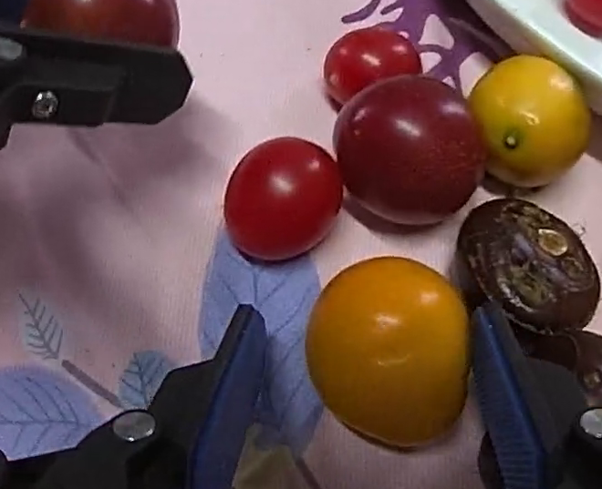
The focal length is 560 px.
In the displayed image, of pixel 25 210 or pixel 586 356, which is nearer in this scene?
pixel 586 356

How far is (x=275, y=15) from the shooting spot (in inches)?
7.66

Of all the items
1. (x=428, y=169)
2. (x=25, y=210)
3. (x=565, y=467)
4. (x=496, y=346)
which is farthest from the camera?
(x=25, y=210)

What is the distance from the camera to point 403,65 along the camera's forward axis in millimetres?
159

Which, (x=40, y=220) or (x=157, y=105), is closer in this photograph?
(x=157, y=105)

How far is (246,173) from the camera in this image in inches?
5.43

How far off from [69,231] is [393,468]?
0.107 meters

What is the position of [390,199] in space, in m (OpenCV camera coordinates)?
(0.022, -0.011, 0.136)

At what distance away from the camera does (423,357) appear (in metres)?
0.110

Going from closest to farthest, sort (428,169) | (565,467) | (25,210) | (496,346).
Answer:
(565,467) → (496,346) → (428,169) → (25,210)

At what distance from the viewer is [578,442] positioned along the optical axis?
0.074 meters

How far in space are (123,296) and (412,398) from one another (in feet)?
0.258

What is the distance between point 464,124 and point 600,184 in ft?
0.226

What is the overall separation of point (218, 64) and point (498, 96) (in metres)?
0.094

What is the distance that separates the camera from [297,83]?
0.180m

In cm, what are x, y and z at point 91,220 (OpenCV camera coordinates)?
(-6.0, -0.6, 15.2)

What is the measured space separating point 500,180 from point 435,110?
3.4 centimetres

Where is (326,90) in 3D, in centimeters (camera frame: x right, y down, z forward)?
(0.8, -5.0, 17.9)

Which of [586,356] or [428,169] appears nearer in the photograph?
[586,356]

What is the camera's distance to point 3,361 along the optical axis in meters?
0.131

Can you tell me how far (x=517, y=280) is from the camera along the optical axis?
12.7 centimetres

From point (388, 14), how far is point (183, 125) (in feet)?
0.285

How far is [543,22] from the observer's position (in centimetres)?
19.5
